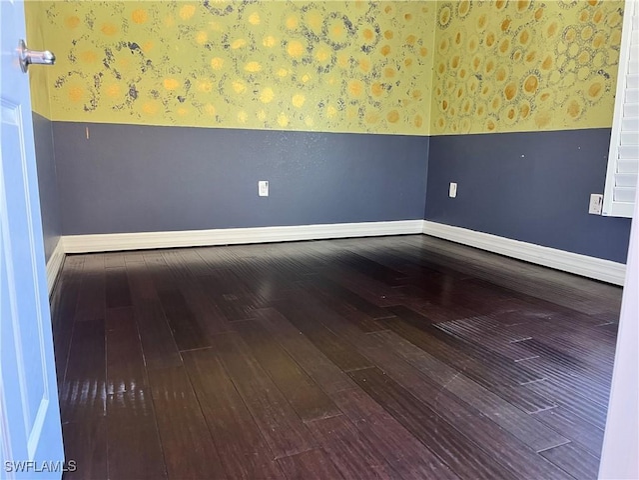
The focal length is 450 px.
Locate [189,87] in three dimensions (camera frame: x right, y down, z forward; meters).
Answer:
(-0.91, -1.06, 3.13)

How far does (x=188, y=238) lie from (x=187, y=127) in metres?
0.79

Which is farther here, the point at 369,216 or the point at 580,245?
the point at 369,216

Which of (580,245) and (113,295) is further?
(580,245)

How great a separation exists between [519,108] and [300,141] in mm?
1584

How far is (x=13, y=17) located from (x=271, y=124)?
8.78 feet

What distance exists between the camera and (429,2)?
373cm

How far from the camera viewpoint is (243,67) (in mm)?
3234

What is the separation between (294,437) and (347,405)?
8.3 inches

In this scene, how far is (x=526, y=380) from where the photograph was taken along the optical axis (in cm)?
145

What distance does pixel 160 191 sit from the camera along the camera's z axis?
3.17 m

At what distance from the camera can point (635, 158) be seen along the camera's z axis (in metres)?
2.22

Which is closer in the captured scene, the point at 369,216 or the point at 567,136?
the point at 567,136

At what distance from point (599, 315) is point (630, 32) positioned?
136cm

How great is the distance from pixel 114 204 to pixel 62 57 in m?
0.96

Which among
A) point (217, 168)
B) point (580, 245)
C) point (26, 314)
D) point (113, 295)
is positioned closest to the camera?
point (26, 314)

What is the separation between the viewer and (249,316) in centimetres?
196

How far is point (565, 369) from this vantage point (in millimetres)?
1532

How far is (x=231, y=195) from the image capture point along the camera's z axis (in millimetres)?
3359

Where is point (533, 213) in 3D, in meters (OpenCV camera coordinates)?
(1.43, -0.18, 3.00)

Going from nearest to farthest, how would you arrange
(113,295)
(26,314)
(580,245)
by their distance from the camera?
(26,314) → (113,295) → (580,245)

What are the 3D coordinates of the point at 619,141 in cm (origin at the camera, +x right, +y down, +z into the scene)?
(152, -50, 228)

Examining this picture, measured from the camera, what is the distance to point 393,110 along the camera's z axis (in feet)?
12.4
